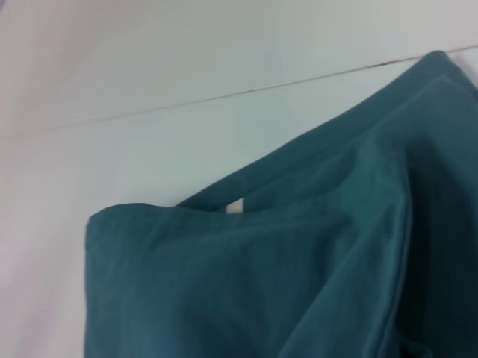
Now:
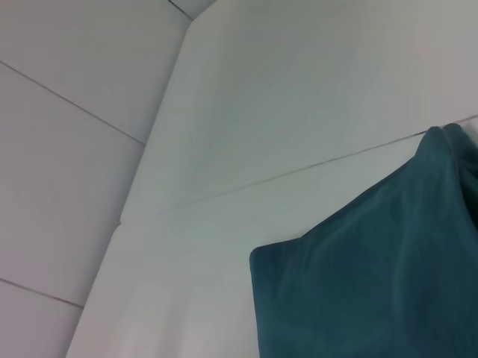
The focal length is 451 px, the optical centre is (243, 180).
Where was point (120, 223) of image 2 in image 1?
out of view
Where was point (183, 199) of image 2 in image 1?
[19, 126]
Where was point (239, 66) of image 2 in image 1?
out of view
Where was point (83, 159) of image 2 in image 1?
out of view
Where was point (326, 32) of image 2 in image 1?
out of view
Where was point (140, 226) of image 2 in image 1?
out of view
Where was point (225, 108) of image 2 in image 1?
[97, 12]
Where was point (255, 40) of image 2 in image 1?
out of view
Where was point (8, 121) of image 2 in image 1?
out of view
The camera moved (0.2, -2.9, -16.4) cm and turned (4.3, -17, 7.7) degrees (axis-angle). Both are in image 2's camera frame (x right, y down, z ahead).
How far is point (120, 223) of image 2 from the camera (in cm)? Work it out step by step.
In image 1: out of view, so can't triangulate
Depth by eye ~ 99.3 cm
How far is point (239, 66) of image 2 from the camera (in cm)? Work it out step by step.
In image 1: out of view, so can't triangulate
Depth by eye ~ 85.1 cm
